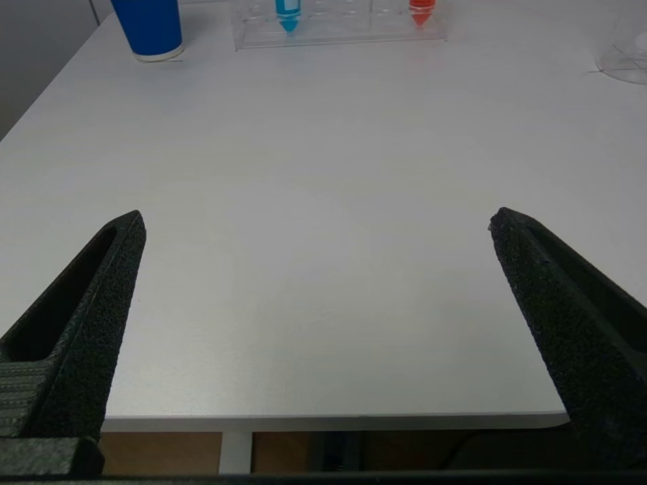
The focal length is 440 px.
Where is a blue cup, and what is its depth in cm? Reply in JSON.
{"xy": [148, 16], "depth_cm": 46.3}
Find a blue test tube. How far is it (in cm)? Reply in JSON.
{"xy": [288, 16], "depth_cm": 50.8}
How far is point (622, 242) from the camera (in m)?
0.279
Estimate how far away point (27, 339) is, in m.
0.080
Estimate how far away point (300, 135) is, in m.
0.387
